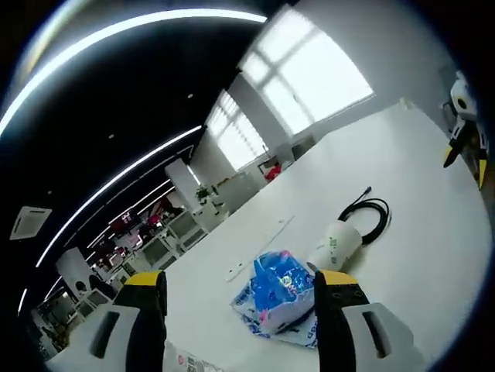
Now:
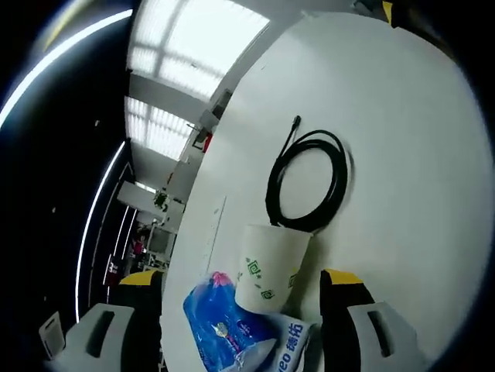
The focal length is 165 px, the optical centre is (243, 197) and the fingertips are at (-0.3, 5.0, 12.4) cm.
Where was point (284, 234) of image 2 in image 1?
[353, 233]
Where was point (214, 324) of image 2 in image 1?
[280, 277]
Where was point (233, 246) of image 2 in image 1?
[291, 246]
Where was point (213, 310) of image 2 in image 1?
[281, 268]
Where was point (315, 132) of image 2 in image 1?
[378, 199]
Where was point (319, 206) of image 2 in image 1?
[369, 233]
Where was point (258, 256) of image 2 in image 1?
[337, 237]
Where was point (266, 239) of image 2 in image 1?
[344, 230]
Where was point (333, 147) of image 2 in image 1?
[384, 210]
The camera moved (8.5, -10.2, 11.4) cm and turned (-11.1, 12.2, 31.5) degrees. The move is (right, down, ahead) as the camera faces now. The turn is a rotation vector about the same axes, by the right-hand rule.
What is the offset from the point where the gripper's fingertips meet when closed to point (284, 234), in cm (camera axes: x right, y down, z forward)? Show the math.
In image 1: (353, 233)
Lens distortion: too large to triangulate
Estimated depth ≈ 12.6 cm
Right of the camera ≈ 3.3 cm
Down from the camera ≈ 3.0 cm
Offset = (right, down, depth) - fingertips = (3.3, 3.0, 12.6) - (-0.3, 5.0, 12.4) = (3.6, -2.0, 0.2) cm
Between the fingers? no
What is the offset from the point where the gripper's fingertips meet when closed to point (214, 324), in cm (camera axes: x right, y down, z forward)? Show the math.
In image 1: (280, 277)
Lens distortion: too large to triangulate
Estimated depth ≈ 14.6 cm
Right of the camera ≈ -3.3 cm
Down from the camera ≈ 14.7 cm
Offset = (right, down, depth) - fingertips = (-3.3, 14.7, 14.6) - (-0.3, 5.0, 12.4) = (-3.0, 9.7, 2.2) cm
Between the fingers? no
